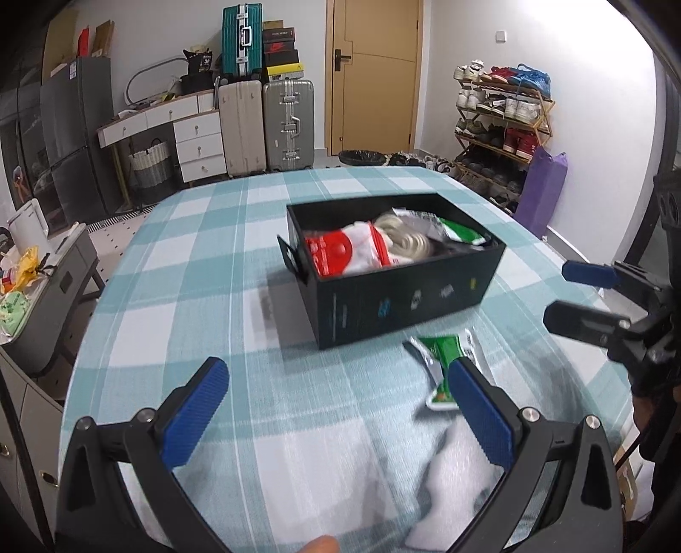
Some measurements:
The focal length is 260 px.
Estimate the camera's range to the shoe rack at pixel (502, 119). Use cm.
106.6
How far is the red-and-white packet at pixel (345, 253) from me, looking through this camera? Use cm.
19.8
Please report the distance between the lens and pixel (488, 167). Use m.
1.368
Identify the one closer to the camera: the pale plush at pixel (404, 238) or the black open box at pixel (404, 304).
black open box
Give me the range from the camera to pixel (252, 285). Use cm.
26.1
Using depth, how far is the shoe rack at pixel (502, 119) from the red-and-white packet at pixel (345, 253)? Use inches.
62.2
